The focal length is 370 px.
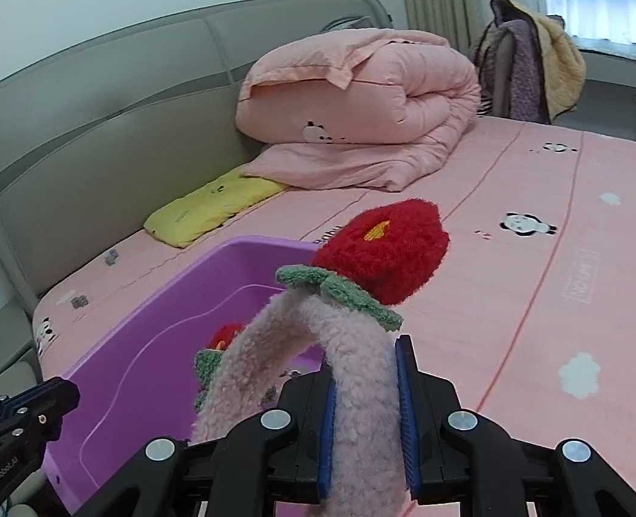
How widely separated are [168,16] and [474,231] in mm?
1248

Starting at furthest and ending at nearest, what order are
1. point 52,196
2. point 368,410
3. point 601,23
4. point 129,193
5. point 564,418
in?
point 601,23
point 129,193
point 52,196
point 564,418
point 368,410

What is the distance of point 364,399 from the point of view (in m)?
0.085

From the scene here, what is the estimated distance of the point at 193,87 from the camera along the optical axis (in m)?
1.092

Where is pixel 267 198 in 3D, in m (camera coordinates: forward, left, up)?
(1.094, 0.152, 0.177)

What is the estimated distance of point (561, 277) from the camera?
1.759 feet

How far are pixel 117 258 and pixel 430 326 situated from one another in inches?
34.00

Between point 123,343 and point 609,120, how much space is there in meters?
3.013

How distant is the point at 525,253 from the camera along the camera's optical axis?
617 mm

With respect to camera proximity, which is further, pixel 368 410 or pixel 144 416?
pixel 144 416

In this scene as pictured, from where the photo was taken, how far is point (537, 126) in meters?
1.251

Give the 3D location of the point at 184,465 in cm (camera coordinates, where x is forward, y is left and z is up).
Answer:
(6.5, 2.9, -4.2)

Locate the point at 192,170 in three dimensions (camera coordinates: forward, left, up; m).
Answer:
(1.151, 0.417, 0.286)

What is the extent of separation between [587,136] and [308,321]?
147.2 cm

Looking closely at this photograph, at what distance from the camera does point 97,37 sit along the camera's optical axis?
3.028 feet

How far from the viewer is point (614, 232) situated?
0.598m

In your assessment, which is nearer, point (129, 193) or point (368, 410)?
point (368, 410)

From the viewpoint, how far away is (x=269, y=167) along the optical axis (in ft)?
3.628

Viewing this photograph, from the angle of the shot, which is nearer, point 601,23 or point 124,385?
point 124,385

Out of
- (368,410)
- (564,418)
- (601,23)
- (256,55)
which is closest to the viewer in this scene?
(368,410)

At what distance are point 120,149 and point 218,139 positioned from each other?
0.346 meters

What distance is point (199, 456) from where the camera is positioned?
0.068 metres

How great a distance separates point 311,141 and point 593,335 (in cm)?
89.0
